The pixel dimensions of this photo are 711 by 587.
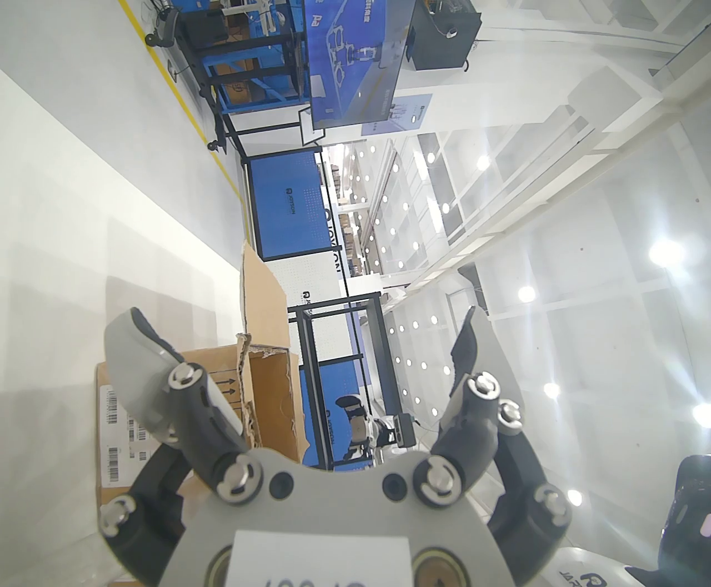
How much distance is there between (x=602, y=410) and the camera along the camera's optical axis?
3.982 metres

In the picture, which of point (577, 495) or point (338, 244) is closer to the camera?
point (338, 244)

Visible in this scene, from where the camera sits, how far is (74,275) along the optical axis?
256 millimetres

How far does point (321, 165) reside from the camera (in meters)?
3.764

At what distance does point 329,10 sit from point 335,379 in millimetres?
3380

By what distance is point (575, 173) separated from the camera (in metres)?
4.697

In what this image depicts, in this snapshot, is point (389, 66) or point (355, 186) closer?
point (389, 66)

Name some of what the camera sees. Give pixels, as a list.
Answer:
- box (261, 389)

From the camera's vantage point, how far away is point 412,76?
3.120 metres

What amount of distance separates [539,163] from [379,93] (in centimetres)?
388.1

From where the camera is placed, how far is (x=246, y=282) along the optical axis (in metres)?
0.296

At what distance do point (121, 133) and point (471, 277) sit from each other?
6.005 meters

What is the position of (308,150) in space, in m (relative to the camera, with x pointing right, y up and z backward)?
(-0.448, 2.125, -3.783)

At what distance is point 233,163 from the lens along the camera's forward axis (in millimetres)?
3266

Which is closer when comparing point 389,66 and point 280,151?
point 389,66

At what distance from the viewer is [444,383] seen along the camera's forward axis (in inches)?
228.47

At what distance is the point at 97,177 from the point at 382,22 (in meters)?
2.527

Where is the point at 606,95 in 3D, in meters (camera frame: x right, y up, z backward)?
(3.706, 2.807, -3.257)
